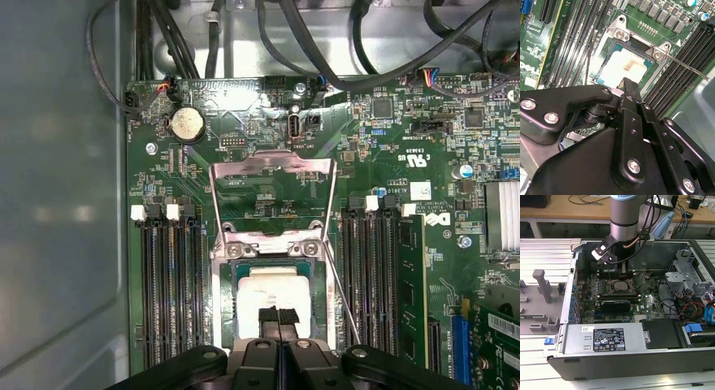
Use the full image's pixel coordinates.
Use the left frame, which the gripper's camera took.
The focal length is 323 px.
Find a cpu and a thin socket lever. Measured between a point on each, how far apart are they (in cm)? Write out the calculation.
Cpu: at (269, 294), depth ≈ 19.3 cm
Thin socket lever: at (344, 300), depth ≈ 20.0 cm
Gap across the image ≈ 4.7 cm
Depth gap = 20.0 - 19.3 = 0.7 cm
Straight-line distance = sqrt(gap across the image^2 + depth gap^2) = sqrt(4.7^2 + 0.7^2) = 4.8 cm
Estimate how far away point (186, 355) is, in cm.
10.3
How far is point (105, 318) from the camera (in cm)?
17.6
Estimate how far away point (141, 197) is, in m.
0.203
